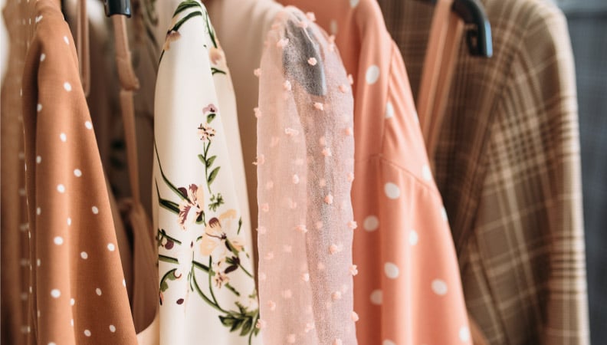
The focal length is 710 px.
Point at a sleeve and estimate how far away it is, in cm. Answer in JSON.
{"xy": [533, 198], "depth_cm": 79.1}
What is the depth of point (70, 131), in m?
0.548
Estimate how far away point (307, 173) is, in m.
0.614
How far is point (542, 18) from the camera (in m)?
0.738
